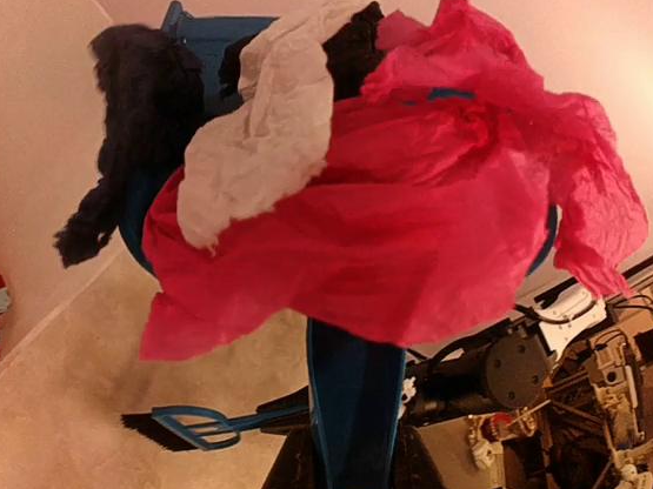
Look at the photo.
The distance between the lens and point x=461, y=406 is 31 centimetres.
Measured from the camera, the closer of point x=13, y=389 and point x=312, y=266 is point x=312, y=266.
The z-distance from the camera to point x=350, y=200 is 8 centimetres.
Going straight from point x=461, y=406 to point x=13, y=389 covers 39 centimetres.
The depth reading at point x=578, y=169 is 8 centimetres.
